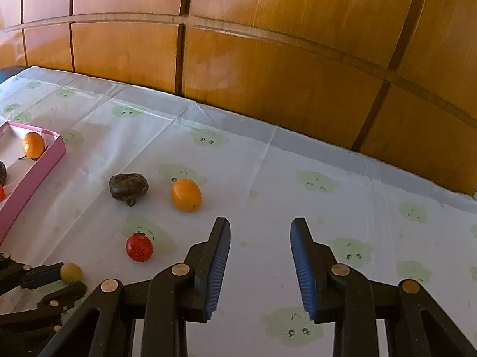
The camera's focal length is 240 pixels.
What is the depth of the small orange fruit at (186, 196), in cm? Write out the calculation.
Actual span ≈ 3.7 cm
Opposite edges: (186, 178), (186, 211)
Span in pixels = 211 − 178 = 33 px
Depth = focal length × actual span ÷ span in pixels = 240 × 3.7 ÷ 33 = 26.9 cm
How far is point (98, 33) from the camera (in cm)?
41.5
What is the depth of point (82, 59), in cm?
46.5
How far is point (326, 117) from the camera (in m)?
0.429
